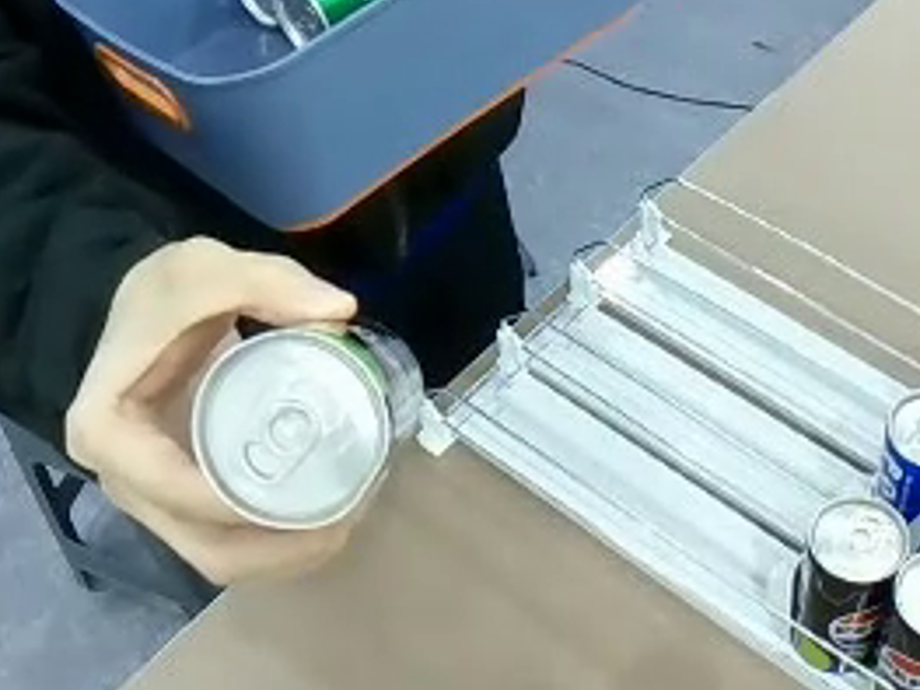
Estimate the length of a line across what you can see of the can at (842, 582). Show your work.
True span ≈ 4.7 cm
Endpoints: (800, 567), (885, 599)
Span in the image = √((885 − 800)² + (599 − 567)²) = 91 px
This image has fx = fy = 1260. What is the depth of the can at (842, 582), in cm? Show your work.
Depth = focal length × true span / span in the image = 1260 × 4.7 / 91 = 65.1 cm
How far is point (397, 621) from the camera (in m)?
0.75
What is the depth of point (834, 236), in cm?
90.0
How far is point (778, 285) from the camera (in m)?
0.88
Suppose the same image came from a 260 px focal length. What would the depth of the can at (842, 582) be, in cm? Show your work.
Depth = focal length × true span / span in the image = 260 × 4.7 / 91 = 13.4 cm
